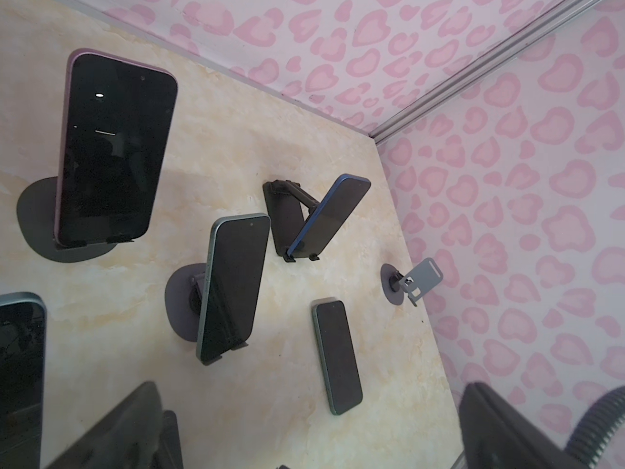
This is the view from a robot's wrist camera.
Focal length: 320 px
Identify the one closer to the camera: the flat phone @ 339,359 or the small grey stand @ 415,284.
the flat phone

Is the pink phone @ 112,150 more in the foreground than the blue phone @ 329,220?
yes

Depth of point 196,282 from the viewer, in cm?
around 37.1 centimetres

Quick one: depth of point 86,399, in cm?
around 27.8 centimetres

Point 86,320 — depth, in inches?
around 11.5 inches

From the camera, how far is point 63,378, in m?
around 0.271 metres

